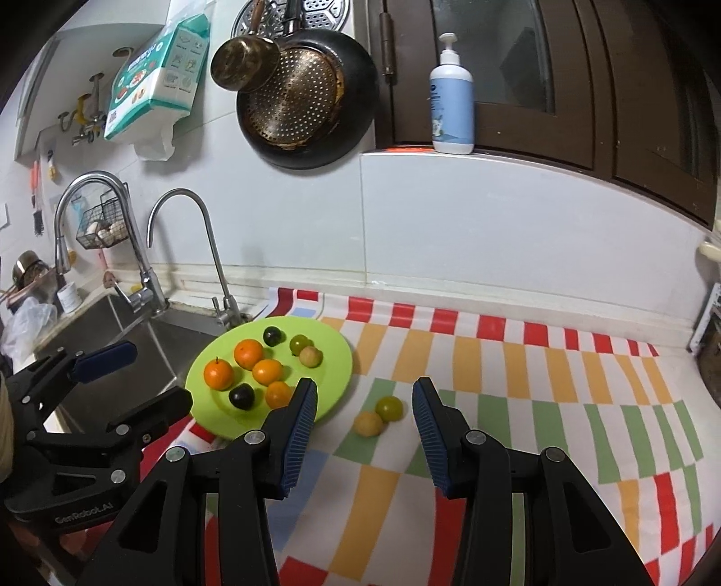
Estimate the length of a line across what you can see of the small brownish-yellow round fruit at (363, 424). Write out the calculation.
Real size ~ 3.0 cm
Opposite edges: (353, 424), (384, 424)
Size in the image = 384 - 353 = 31 px
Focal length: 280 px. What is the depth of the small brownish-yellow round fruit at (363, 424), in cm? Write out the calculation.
Distance from the camera = focal length * real size / size in the image = 280 * 3.0 / 31 = 27.1 cm
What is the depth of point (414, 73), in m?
0.303
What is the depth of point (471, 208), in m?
0.339
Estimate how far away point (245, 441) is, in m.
0.073
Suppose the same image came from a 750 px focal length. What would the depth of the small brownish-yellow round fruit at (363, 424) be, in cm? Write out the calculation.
Distance from the camera = focal length * real size / size in the image = 750 * 3.0 / 31 = 72.6 cm
